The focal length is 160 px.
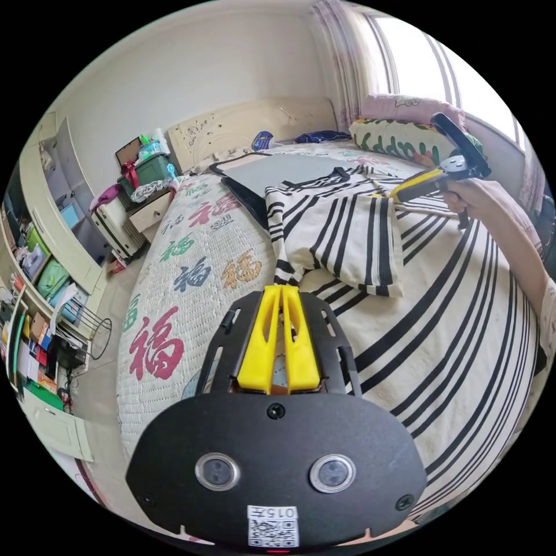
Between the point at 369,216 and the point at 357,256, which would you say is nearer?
the point at 357,256

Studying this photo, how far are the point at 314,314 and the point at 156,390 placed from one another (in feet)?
0.737

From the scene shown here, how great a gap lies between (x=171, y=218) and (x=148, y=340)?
0.570 metres

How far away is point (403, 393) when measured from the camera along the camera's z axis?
0.104 meters

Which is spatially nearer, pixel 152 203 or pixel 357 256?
pixel 357 256

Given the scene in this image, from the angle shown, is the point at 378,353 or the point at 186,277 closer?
the point at 378,353

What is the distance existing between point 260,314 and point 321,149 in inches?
52.45

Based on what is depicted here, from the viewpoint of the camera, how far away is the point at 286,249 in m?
0.238

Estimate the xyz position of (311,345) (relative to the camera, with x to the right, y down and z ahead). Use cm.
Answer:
(1.5, 3.0, 7.6)

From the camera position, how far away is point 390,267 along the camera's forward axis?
176 millimetres

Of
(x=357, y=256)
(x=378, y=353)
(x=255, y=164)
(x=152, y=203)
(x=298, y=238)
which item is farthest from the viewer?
(x=152, y=203)

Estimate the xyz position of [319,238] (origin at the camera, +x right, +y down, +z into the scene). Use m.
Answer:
(0.059, -0.068, 0.239)

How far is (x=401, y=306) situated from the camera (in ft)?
0.499

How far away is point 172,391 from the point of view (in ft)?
0.480

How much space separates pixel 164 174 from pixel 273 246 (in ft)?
5.429

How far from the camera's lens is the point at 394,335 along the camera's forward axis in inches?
5.44

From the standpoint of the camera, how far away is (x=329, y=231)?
24.8 cm

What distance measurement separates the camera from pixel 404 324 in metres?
0.140

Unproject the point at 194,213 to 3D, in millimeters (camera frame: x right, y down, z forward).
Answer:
(-311, -252, 506)

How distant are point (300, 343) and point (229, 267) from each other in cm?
21.6

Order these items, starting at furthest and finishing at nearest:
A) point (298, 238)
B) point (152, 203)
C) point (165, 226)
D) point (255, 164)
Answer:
point (152, 203) → point (255, 164) → point (165, 226) → point (298, 238)

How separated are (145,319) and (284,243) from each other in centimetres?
28.1

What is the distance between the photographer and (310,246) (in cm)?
22.7
